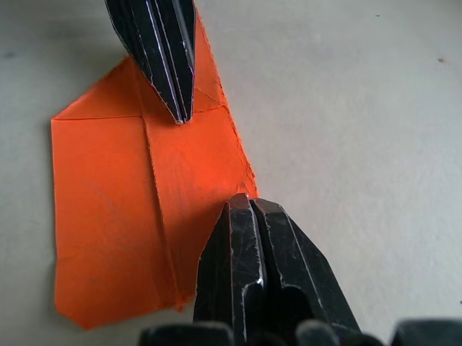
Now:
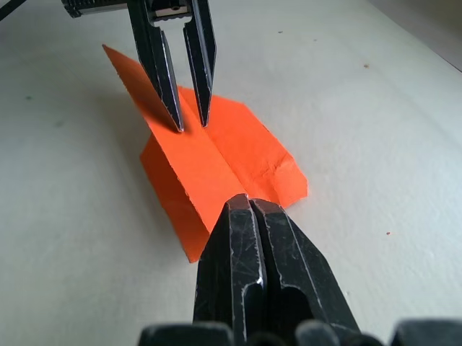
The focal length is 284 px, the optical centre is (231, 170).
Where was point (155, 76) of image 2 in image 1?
moved
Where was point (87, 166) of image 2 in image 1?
[30, 112]
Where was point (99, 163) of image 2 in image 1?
[48, 112]
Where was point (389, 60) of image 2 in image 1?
out of view
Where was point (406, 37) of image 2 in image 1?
out of view
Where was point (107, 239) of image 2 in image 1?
[33, 227]
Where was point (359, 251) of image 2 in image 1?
[406, 308]
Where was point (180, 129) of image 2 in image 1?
moved
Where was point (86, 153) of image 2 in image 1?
[33, 94]
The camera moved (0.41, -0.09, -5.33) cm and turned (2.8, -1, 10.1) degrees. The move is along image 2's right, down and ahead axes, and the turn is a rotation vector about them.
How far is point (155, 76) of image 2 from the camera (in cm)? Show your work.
Match in image 1: it moved, so can't triangulate
Estimated depth ≈ 14.7 cm
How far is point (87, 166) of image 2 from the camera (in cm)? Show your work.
Match in image 1: (30, 112)
Lens distortion: small
Without the rotation = (30, 112) rotated by (-2.8, 1, -10.1) degrees = (33, 162)
Parallax in x = 33 − 87 = -54 px
Pixels from centre = 33 − 231 = -198 px
Depth = (focal length × move right − pixels from centre × move ahead) ÷ parallax = (284 × 0.41 − (-198) × (-5.33)) ÷ (-54) = (116.44 − 1055.34) ÷ (-54) = -938.9 ÷ (-54) = 17.4 cm
